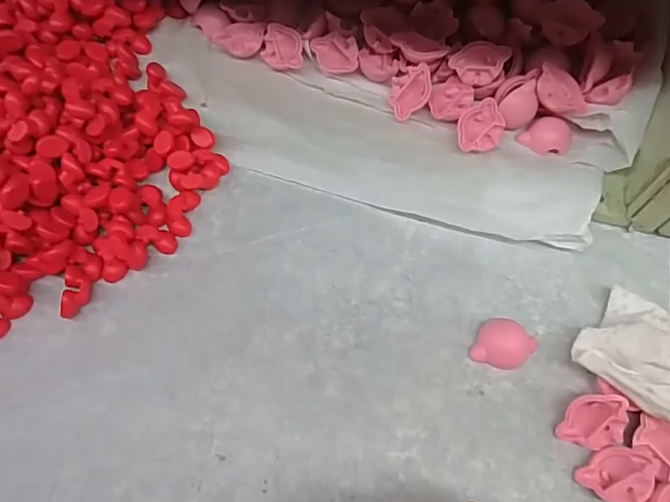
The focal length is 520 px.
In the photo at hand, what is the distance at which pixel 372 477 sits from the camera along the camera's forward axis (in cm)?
27.4

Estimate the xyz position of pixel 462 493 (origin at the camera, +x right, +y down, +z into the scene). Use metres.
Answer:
(0.067, 0.127, 0.273)

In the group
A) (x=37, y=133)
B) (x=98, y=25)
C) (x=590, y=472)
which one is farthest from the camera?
(x=98, y=25)

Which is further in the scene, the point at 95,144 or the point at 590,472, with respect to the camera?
the point at 95,144

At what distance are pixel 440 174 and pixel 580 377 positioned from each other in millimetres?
147

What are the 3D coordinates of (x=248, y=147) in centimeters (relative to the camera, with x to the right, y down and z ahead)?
(-5.9, -7.1, 35.6)

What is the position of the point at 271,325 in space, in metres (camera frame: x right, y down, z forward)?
(-0.038, 0.044, 0.307)

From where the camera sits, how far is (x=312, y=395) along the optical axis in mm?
291

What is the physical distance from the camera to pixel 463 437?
0.28 meters

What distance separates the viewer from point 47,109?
12.87 inches

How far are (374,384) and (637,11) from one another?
29.0cm

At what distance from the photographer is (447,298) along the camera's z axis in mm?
317

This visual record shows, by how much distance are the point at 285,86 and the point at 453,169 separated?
0.13 meters

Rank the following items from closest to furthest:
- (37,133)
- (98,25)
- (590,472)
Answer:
(590,472)
(37,133)
(98,25)

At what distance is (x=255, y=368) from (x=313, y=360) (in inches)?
1.32

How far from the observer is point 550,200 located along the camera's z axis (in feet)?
1.07

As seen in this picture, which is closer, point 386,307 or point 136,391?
point 136,391

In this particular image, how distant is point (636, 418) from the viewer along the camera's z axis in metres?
0.28

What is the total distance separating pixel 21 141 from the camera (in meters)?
0.31

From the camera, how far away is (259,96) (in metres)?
0.36

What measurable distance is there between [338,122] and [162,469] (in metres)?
0.23

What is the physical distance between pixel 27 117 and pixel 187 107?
0.10 metres
